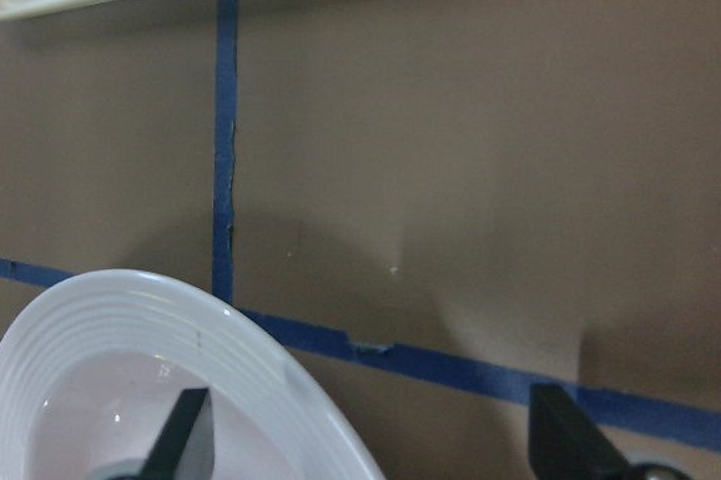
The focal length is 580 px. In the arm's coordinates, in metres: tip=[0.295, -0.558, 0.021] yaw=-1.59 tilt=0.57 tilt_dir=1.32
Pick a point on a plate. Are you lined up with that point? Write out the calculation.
Plate: pixel (92, 363)
Spot straight below the gripper: (404, 379)
Error right in the picture ≈ -0.116 m
Error up in the picture ≈ -0.004 m
Picture right, in the arm's axes = (cos(yaw), sin(yaw)) = (cos(-1.59), sin(-1.59)) = (-0.019, -1.000)
Picture up, in the arm's axes = (-sin(yaw), cos(yaw)) = (1.000, -0.019)
Move = error right · picture right + error up · picture up = -0.116 · (-0.019, -1.000) + (-0.004) · (1.000, -0.019) = (-0.002, 0.116) m
Goal = tip + move = (0.295, -0.558) + (-0.002, 0.116) = (0.293, -0.442) m
Length of the move = √((-0.002)² + 0.116²) = 0.116 m
Lined up (within 0.02 m)? 0.116 ≥ 0.02, so no
